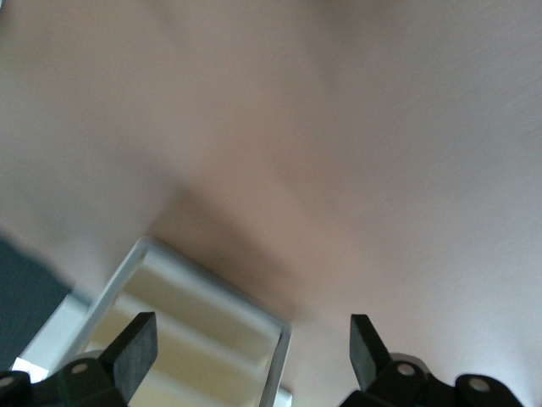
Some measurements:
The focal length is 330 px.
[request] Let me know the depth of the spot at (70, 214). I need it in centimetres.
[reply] approximately 49.4 cm
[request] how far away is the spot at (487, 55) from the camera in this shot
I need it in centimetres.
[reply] approximately 17.6 cm
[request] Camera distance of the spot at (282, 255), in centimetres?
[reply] approximately 39.1 cm
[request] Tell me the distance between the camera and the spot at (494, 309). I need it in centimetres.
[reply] approximately 33.6 cm
